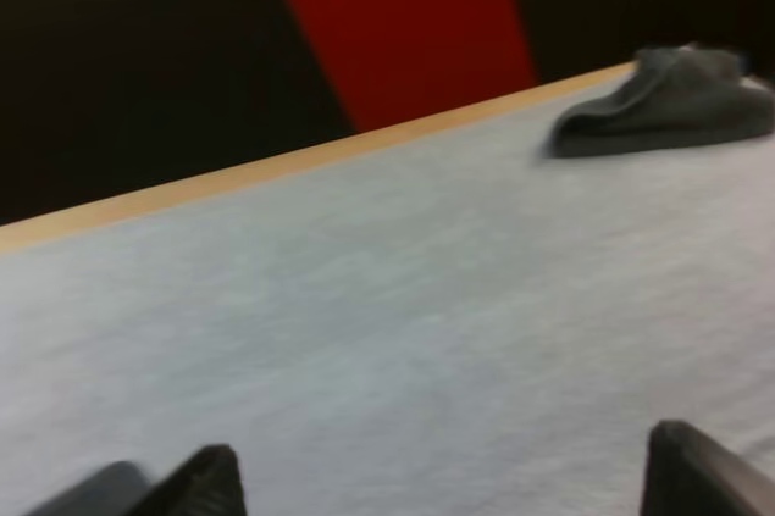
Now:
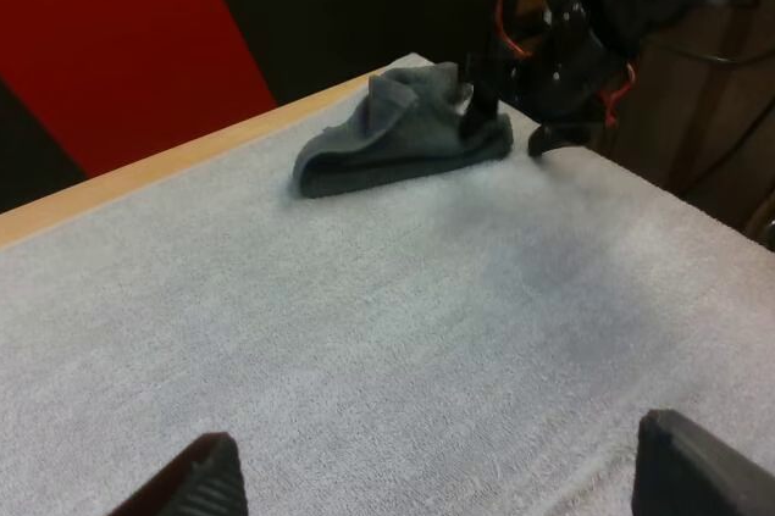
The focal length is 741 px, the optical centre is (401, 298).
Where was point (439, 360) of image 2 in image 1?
[666, 303]
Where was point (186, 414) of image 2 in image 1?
[423, 310]
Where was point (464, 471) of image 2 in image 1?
[674, 399]
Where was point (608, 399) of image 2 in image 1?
out of view
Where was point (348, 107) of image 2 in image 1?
[612, 86]
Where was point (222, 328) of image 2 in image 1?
[465, 251]
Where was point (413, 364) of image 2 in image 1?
[638, 303]
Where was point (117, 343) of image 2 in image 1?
[377, 250]
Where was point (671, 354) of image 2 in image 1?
out of view
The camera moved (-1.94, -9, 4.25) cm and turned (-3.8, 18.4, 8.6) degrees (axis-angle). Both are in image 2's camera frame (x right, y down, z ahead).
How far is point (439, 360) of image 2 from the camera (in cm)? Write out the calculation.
Same point in image 1: (666, 303)
Lens distortion: small
Corrected for the turn = (666, 303) rotated by (3.8, -18.4, -8.6) degrees = (413, 234)
Disparity in y = 234 - 360 = -126 px
Pixels from centre = 234 - 298 = -64 px
Depth = (focal length × move down - pixels from centre × move ahead) / disparity = (741 × (-9) - (-64) × 4.25) / (-126) = (-6669 - (-272)) / (-126) = -6397 / (-126) = 50.8 cm
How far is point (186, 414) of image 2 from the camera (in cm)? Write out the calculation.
Same point in image 1: (423, 310)
Lens distortion: small
Corrected for the turn = (423, 310) rotated by (3.8, -18.4, -8.6) degrees = (177, 275)
Disparity in y = 275 - 414 = -139 px
Pixels from centre = 275 - 298 = -23 px
Depth = (focal length × move down - pixels from centre × move ahead) / disparity = (741 × (-9) - (-23) × 4.25) / (-139) = (-6669 - (-97.75)) / (-139) = -6571.25 / (-139) = 47.3 cm
